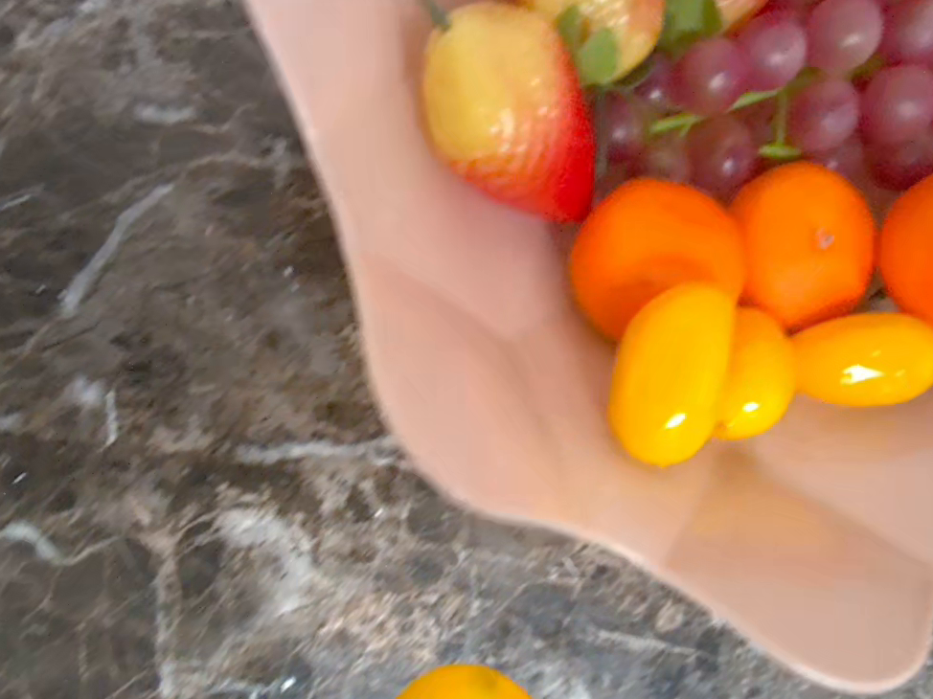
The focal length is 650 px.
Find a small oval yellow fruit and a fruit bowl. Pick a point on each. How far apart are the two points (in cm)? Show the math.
Small oval yellow fruit: at (763, 370), depth ≈ 15.8 cm
Fruit bowl: at (814, 526), depth ≈ 15.3 cm
Gap across the image ≈ 3.6 cm
Depth gap = 15.8 − 15.3 = 0.5 cm
Total distance = √(gap across the image² + depth gap²) = √(3.6² + 0.5²) = 3.6 cm
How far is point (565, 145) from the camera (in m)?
0.148
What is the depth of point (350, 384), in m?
0.179
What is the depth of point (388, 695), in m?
0.177
